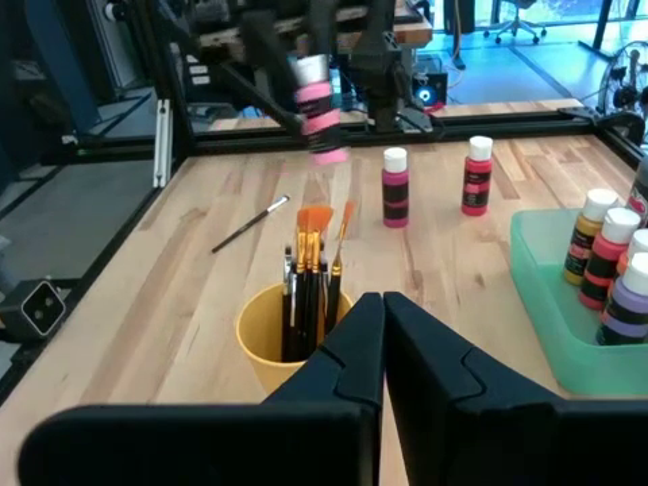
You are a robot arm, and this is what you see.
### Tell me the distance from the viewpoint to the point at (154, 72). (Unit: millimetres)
Maybe 713 millimetres.

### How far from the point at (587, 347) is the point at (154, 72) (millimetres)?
Roughly 710 millimetres.

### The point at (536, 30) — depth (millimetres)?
The depth is 4498 millimetres.

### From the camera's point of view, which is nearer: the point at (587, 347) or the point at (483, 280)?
The point at (587, 347) is the nearer one.

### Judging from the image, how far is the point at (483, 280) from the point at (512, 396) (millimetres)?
Straight line: 428 millimetres.

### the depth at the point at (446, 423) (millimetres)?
62 millimetres or so.

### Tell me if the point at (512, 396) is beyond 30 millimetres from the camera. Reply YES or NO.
YES.

